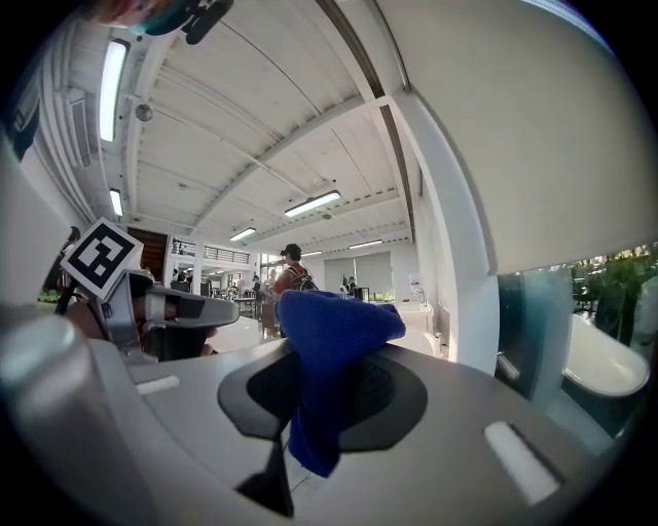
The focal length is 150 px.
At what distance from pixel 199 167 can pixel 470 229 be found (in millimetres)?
3138

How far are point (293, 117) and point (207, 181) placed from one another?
6.055ft

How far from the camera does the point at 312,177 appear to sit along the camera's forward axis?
2.331 m

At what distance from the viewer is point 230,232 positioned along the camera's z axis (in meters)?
4.206

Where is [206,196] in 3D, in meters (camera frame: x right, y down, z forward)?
(-2.402, -1.274, 2.471)

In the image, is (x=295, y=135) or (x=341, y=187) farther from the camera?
(x=341, y=187)

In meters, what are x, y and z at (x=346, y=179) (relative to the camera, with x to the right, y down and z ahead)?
(0.310, -1.376, 2.420)

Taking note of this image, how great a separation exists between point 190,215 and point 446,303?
5188 mm

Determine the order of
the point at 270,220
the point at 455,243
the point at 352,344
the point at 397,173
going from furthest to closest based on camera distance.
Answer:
the point at 270,220, the point at 397,173, the point at 455,243, the point at 352,344

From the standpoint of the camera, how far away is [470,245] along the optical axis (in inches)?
21.63

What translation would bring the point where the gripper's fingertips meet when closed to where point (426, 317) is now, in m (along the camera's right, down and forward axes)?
(1.041, 0.547, 1.334)

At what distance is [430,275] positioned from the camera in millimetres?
2085

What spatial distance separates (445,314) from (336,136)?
95.54 inches

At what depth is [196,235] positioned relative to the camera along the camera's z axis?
151.30 inches

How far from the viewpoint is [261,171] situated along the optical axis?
182.7cm

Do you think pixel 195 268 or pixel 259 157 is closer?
pixel 259 157

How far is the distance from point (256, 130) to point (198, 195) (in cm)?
196.1

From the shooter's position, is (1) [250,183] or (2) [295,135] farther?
(1) [250,183]

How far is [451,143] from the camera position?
0.556 metres

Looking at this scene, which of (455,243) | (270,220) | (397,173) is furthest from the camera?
(270,220)

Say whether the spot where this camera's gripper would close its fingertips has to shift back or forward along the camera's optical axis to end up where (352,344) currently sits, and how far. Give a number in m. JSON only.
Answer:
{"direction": "back", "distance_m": 0.029}

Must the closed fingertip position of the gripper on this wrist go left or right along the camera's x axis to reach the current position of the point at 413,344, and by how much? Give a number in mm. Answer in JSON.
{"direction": "right", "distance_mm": 789}

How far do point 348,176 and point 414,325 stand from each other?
2.329m

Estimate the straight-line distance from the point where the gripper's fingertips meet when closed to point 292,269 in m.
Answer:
1.766

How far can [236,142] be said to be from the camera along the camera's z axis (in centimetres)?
151.5

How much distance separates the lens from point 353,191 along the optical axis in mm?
2772

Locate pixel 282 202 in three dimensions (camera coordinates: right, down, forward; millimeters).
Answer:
(-948, -1204, 3020)
